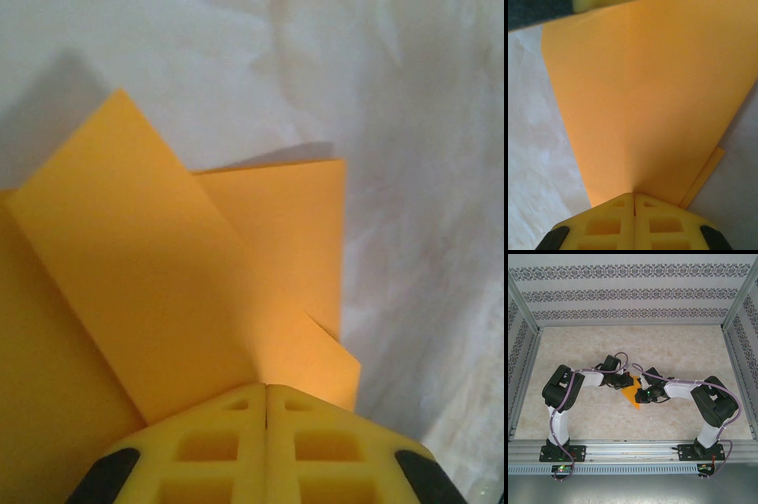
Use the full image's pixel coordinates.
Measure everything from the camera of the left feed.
- How far sideways must you move the gripper to be aligned with the orange paper at (144,273)? (Unit: mm)
- left 20 millimeters
- Please report the distance between the lens and the orange paper at (144,273).
[A] 128 millimeters
[B] 247 millimeters
[C] 477 millimeters
[D] 66 millimeters
- [D] 66 millimeters
- In the wrist-mounted camera's picture, how far above or below the tool's aim does the orange paper at (144,273) appear?
[A] up 40 millimeters
[B] down 40 millimeters
- [A] up 40 millimeters
